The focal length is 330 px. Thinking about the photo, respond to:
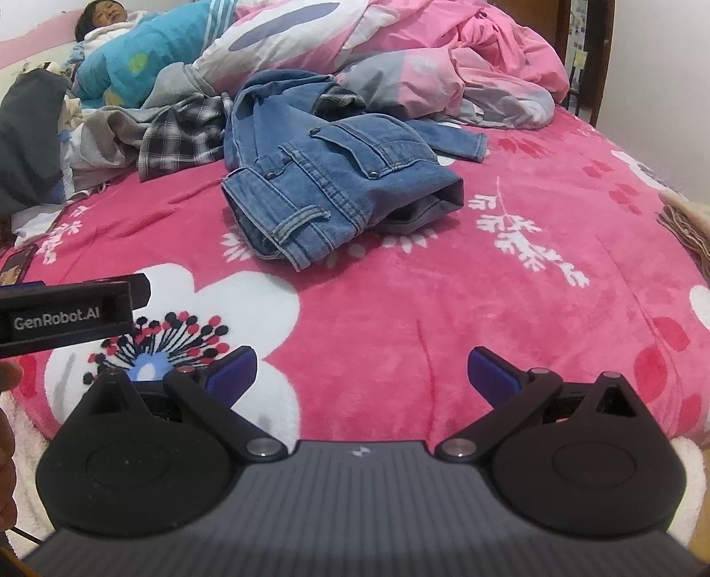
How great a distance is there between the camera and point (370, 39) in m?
0.588

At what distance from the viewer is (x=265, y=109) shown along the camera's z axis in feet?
1.511

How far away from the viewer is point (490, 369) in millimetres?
110

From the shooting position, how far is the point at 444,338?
0.222 m

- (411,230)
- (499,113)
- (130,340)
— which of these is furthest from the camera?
(499,113)

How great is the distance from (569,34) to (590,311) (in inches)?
119.07

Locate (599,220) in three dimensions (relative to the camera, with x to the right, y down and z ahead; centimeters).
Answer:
(31.8, -7.3, 35.4)

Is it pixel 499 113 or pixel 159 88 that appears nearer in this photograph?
pixel 159 88

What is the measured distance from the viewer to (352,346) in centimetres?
22.0

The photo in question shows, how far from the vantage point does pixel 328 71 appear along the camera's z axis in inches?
23.34

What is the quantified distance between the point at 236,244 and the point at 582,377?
1.066ft

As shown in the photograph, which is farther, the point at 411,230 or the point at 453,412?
the point at 411,230

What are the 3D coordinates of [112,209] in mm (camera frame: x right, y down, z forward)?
(-373, -100, 391)

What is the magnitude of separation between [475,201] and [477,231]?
0.070 metres

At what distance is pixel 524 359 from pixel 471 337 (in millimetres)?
42

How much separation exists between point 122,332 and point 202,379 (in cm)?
3.9

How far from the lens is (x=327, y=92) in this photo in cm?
49.8

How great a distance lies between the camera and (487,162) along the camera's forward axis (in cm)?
47.7

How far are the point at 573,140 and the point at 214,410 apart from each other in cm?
84.6

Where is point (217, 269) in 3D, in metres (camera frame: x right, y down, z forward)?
(-0.130, -0.006, 0.285)

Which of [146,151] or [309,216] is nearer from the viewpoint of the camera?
[309,216]

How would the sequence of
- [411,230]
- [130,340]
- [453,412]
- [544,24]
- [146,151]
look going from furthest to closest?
[544,24] → [146,151] → [411,230] → [130,340] → [453,412]

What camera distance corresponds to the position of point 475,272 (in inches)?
10.71
